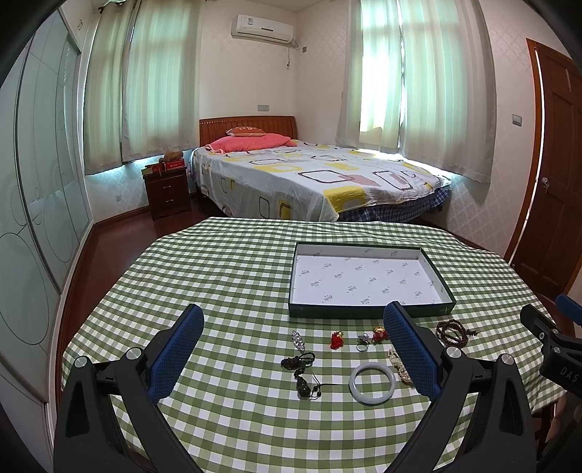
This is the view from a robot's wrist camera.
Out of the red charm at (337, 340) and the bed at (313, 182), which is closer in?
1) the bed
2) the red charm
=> 2
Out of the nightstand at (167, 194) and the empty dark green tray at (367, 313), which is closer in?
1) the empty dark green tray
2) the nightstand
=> 1
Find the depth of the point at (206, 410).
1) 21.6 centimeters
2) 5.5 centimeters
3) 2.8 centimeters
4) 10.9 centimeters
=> 1
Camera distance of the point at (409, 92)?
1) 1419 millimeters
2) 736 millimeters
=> 1
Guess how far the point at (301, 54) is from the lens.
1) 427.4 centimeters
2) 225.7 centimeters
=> 2
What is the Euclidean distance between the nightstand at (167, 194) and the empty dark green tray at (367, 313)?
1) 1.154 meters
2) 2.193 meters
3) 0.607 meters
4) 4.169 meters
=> 2
